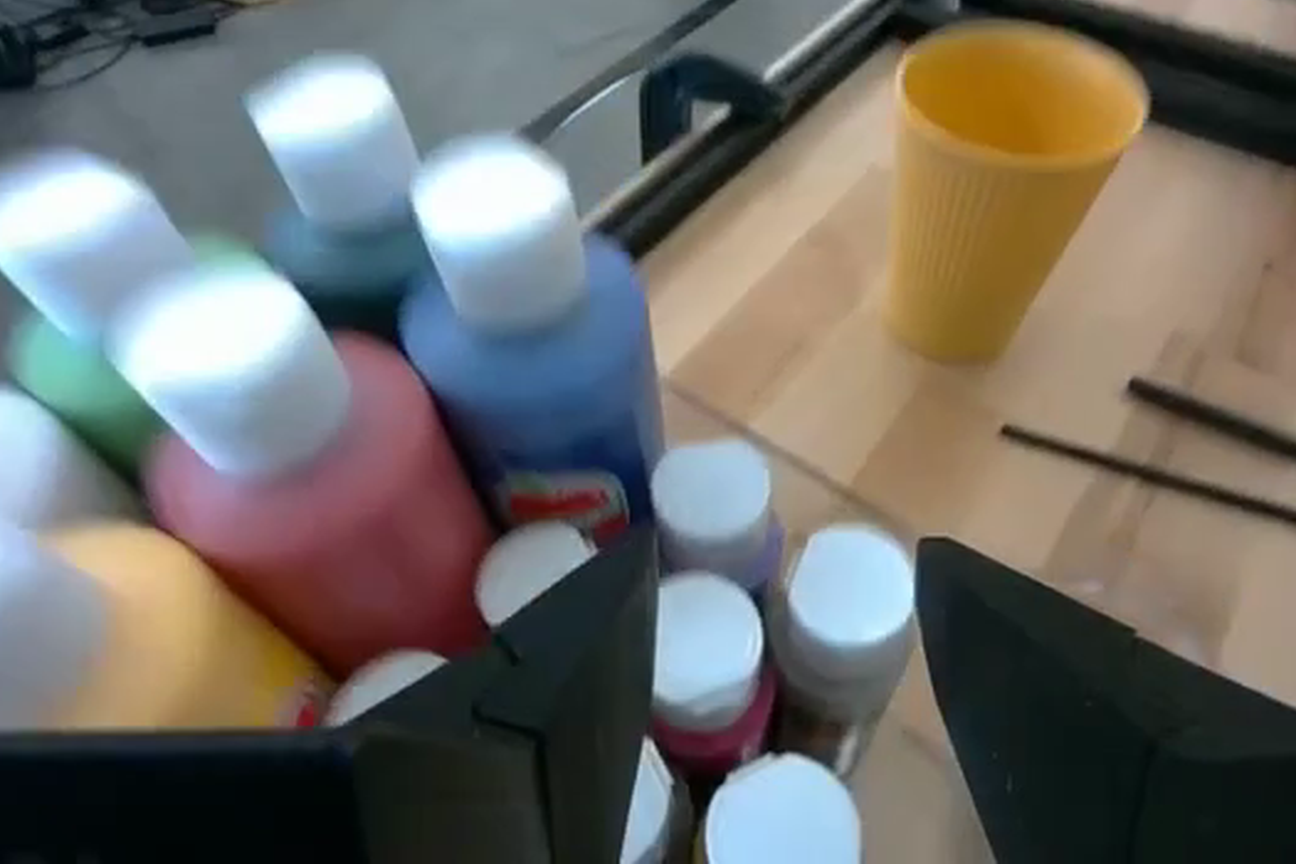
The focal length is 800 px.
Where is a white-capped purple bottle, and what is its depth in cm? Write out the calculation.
Pixel: (524, 332)
Endpoints: (436, 392), (640, 282)
Size in the image = sqrt((640 - 436)**2 + (392 - 282)**2) = 232 px
Real size ~ 4.7 cm
Depth = focal length * real size / size in the image = 800 * 4.7 / 232 = 16.2 cm
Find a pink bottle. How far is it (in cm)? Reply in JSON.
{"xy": [304, 482], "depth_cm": 13.8}
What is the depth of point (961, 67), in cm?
29.2
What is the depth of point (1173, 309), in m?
0.352
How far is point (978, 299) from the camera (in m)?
0.303
